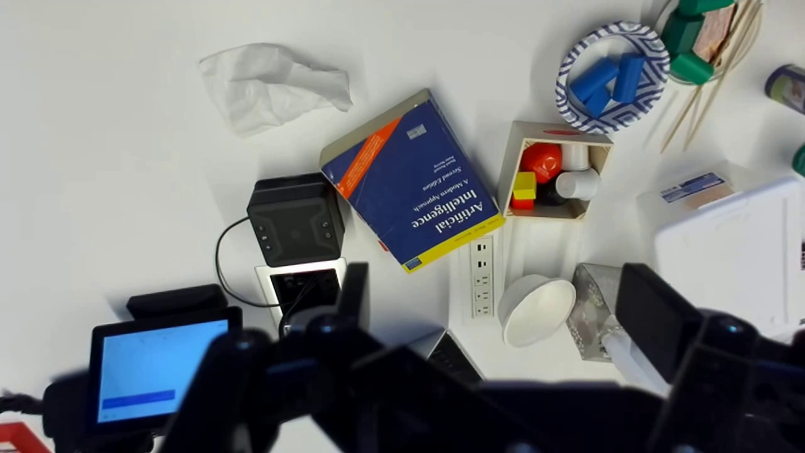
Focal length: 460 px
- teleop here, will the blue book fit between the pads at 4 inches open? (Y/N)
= N
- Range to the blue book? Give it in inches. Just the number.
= 26.3
